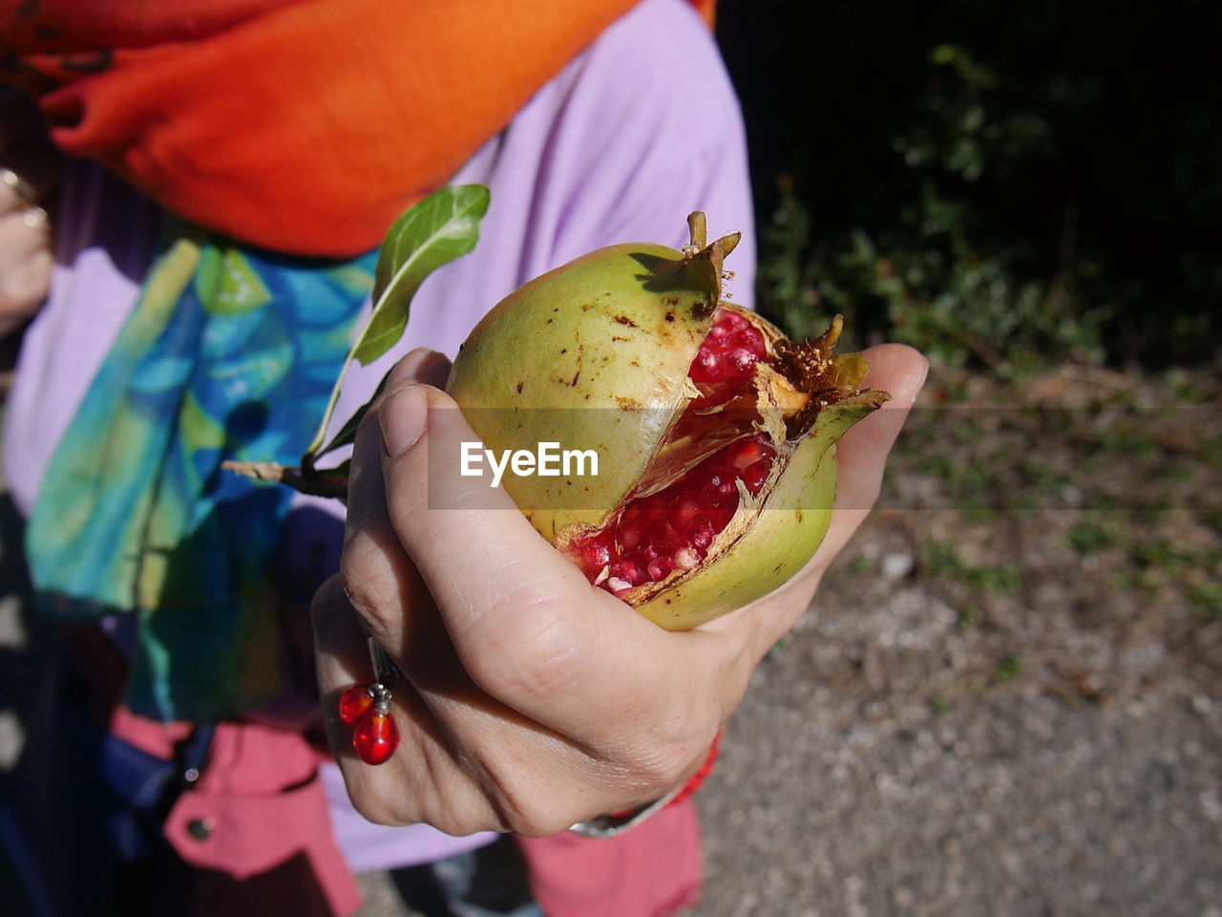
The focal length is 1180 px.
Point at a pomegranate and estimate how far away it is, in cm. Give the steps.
Position in the image: (664, 426)
Edges: (511, 293), (811, 554)
Size in the image = sqrt((811 - 511)**2 + (554 - 293)**2) = 398 px
True size ~ 8.2 cm
Depth = focal length * true size / size in the image = 1180 * 8.2 / 398 = 24.3 cm
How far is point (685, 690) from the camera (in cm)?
25.3
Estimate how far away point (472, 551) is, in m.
0.226
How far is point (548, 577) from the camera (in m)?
0.229
